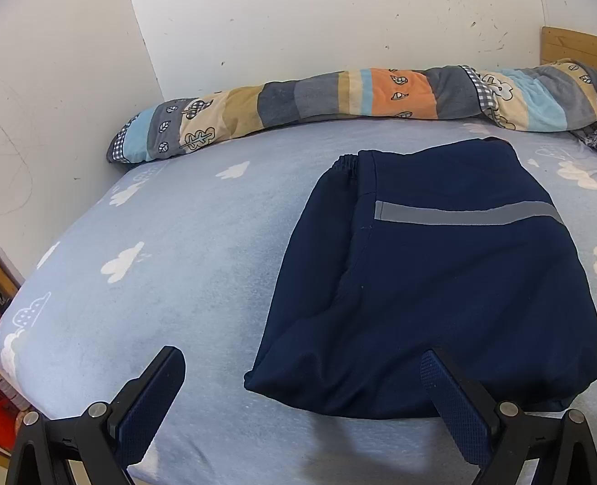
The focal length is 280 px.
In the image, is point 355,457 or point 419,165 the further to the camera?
point 419,165

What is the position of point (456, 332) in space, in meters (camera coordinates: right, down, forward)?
(0.099, 0.054, 0.149)

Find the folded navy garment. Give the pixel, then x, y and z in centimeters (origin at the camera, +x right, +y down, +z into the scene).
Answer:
(433, 291), at (9.5, 3.3, 17.9)

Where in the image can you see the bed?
(179, 254)

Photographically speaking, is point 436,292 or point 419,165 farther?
point 419,165

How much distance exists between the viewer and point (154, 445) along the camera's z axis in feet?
0.56

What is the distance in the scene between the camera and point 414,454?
13.8 cm

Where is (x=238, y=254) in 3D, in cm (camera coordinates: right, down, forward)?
(-7.5, 1.4, 34.2)

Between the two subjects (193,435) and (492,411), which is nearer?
(492,411)

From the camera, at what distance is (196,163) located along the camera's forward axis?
702 millimetres

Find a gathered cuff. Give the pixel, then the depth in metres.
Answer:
[347,163], 0.335 metres

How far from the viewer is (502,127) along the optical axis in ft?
1.82

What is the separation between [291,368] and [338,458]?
8.3 centimetres

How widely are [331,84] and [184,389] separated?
2.454 feet

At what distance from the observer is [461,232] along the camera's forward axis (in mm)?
214

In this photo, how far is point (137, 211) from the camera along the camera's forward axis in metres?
0.56

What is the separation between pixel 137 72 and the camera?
3.189ft

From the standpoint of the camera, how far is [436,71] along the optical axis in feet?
2.00

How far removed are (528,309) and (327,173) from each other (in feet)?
0.81

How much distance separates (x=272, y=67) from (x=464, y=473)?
1365 mm
